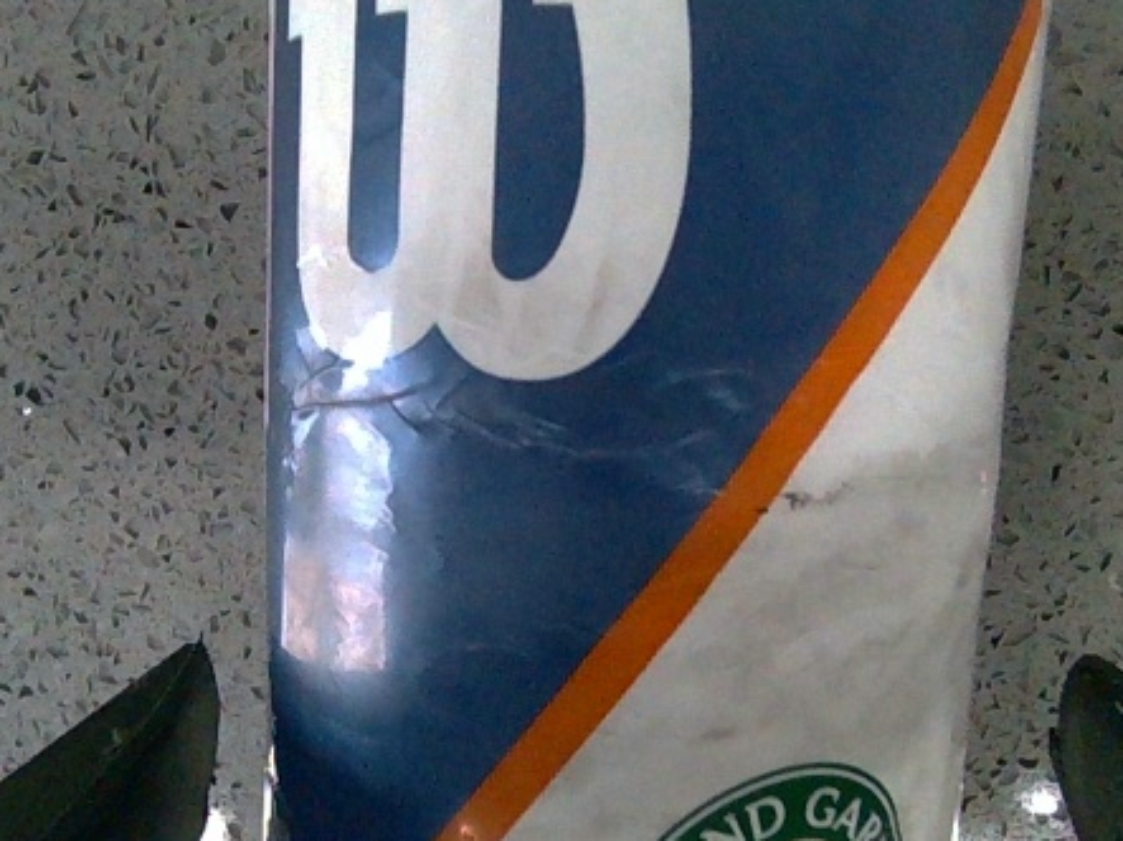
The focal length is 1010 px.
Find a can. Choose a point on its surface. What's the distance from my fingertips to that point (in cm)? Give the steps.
Where the fingertips would meet: pixel (615, 679), depth ≈ 10.0 cm
Can: pixel (655, 117), depth ≈ 6.5 cm
Ahead = object depth - fingertip depth = 6.5 - 10.0 = -3.5 cm
Right of the fingertips ≈ 0.0 cm
Down from the fingertips ≈ -4.4 cm
Total distance = √(ahead² + right² + down²) = √((-3.5)² + 0.0² + (-4.4)²) = 5.6 cm
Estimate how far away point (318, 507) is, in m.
0.08
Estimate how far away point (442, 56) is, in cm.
6.7
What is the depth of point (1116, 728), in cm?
8.9
